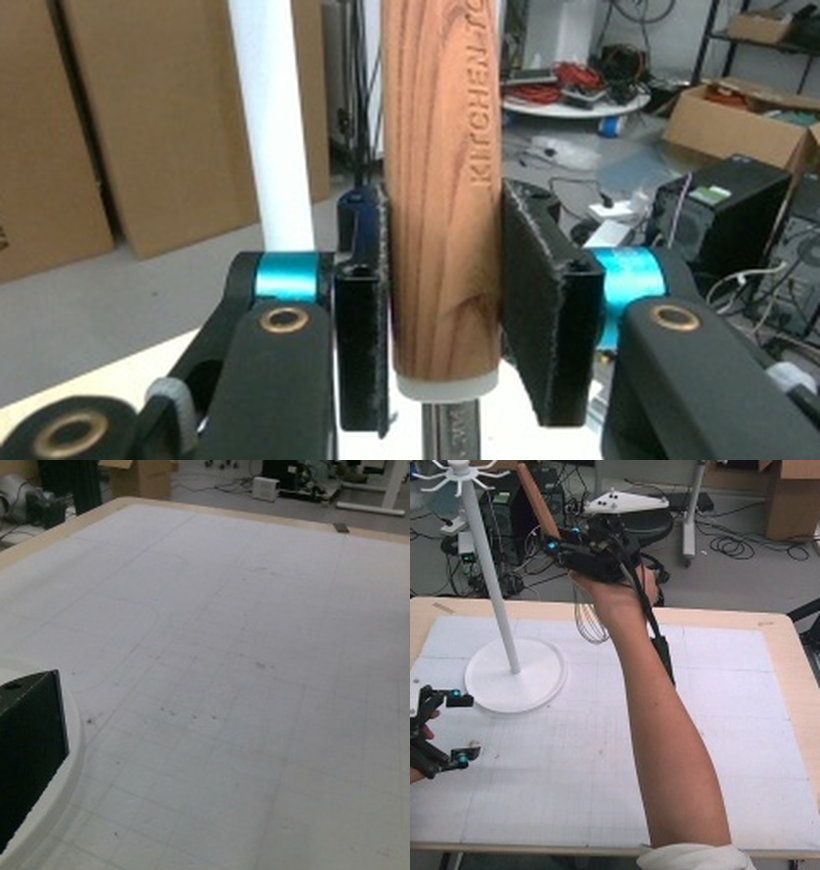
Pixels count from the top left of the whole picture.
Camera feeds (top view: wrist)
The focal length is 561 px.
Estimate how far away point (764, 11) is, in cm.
263.9
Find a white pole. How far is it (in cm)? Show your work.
Position in the image: (266, 83)
Endpoints: (239, 79), (297, 73)
Size in the image = √((297 - 239)² + (79 - 73)²) = 58 px
Real size ≈ 2.1 cm
Distance = focal length × real size / size in the image = 561 × 2.1 / 58 = 20.3 cm
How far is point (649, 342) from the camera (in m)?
0.062
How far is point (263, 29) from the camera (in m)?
0.195
